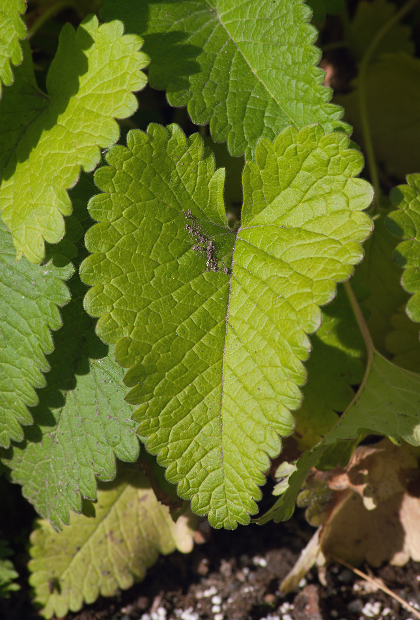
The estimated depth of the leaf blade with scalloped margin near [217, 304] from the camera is 11.2 centimetres.
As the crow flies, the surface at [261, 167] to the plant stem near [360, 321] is 3.1 centimetres.
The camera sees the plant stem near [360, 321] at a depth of 12.6 centimetres.
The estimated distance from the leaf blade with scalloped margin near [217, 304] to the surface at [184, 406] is 1.5 centimetres.
